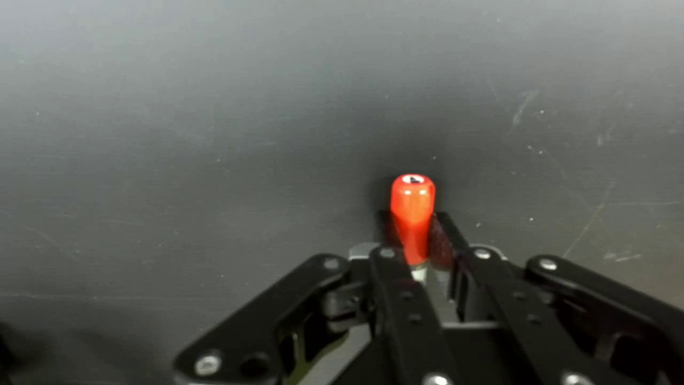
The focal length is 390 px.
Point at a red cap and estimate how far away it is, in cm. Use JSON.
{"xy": [412, 203], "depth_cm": 15.9}
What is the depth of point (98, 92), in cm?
15.9
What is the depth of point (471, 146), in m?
0.169
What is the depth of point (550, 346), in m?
0.078
